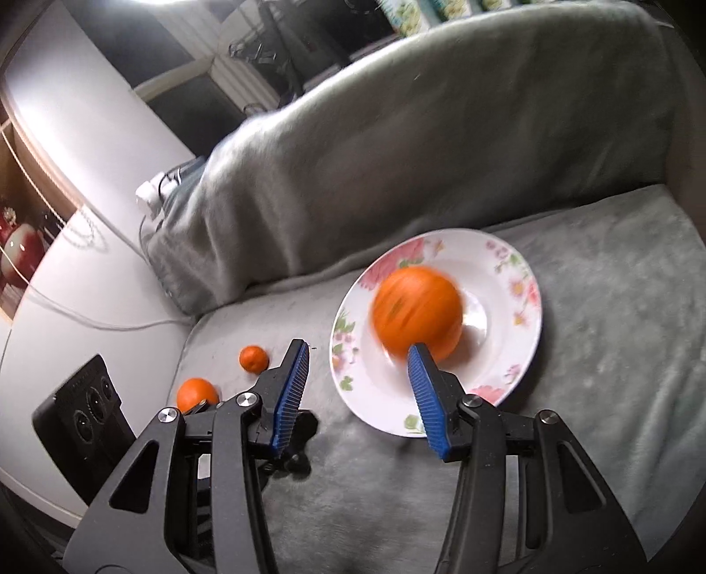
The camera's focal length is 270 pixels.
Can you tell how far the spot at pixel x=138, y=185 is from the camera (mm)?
Around 448 millimeters
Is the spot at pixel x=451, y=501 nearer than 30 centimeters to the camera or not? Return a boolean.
True
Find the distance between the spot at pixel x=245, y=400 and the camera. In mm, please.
Around 74 millimeters
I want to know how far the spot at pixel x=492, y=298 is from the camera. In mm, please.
Around 196 millimeters
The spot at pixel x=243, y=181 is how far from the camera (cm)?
Around 26.4 centimeters
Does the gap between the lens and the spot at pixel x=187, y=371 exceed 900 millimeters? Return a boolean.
False
